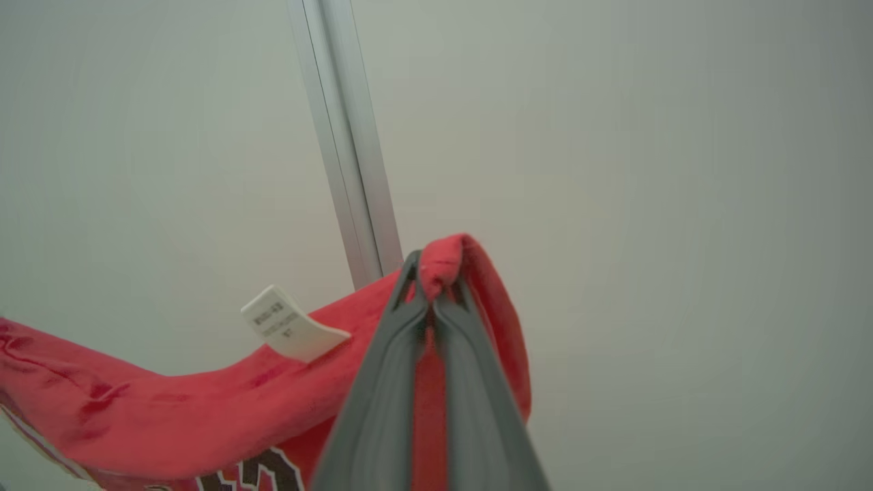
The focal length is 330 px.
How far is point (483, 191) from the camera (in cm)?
34.9
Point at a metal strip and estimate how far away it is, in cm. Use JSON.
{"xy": [344, 136], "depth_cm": 36.1}
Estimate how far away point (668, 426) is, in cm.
37.8
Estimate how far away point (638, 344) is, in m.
0.36
